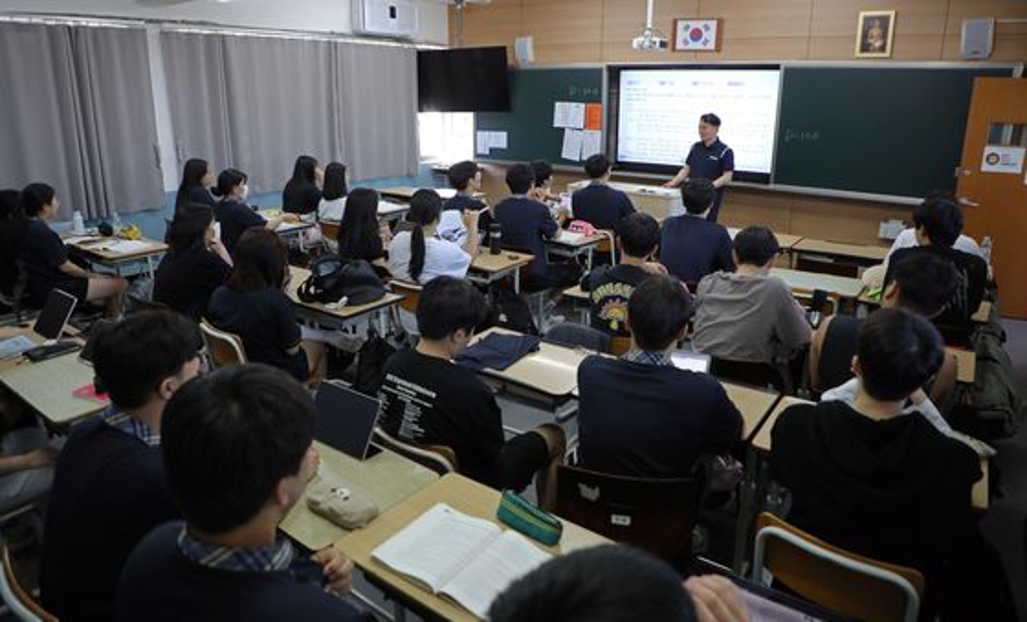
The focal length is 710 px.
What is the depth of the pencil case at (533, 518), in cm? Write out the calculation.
Edge pixels: (499, 500), (561, 536)
True size ≈ 17.5 cm
Apparent size = √((561 - 499)² + (536 - 500)²) = 72 px
Distance from the camera = focal length × true size / apparent size = 710 × 17.5 / 72 = 172.6 cm
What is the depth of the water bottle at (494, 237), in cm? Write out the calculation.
Edge pixels: (494, 223), (495, 254)
True size ≈ 23.9 cm
Apparent size = √((495 - 494)² + (254 - 223)²) = 31 px
Distance from the camera = focal length × true size / apparent size = 710 × 23.9 / 31 = 547.4 cm
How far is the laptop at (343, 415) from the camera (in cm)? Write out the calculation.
Edge pixels: (347, 385), (347, 455)
True size ≈ 21.7 cm
Apparent size = 455 - 385 = 70 px
Distance from the camera = focal length × true size / apparent size = 710 × 21.7 / 70 = 220.1 cm
